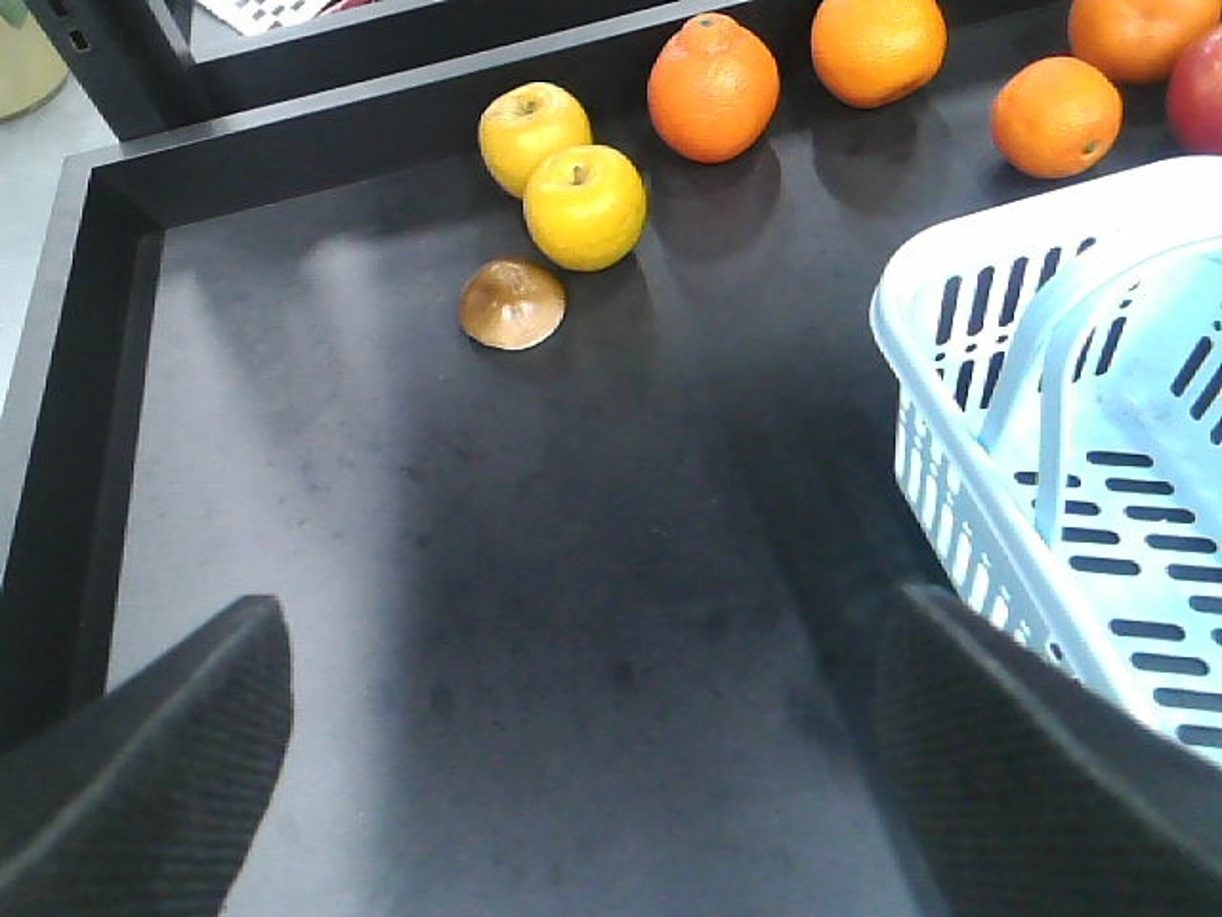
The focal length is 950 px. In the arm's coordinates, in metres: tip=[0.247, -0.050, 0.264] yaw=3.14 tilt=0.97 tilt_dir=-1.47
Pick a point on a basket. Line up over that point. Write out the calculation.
Basket: pixel (1051, 323)
Where the gripper would land: below the image
Offset right in the image ≈ 0.130 m
Offset up in the image ≈ 0.148 m
Image right, in the arm's axes = (cos(yaw), sin(yaw)) = (cos(3.14), sin(3.14)) = (-1.000, 0.002)
Image up, in the arm's axes = (-sin(yaw), cos(yaw)) = (-0.002, -1.000)
Move = offset right * image right + offset up * image up = 0.130 * (-1.000, 0.002) + 0.148 * (-0.002, -1.000) = (-0.130, -0.148) m
New position = tip + move = (0.247, -0.050) + (-0.130, -0.148) = (0.117, -0.198) m
Distance to move = sqrt((-0.130)^2 + (-0.148)^2) = 0.197 m
Lined up already (within 0.02 m)? 0.197 >= 0.02, so no
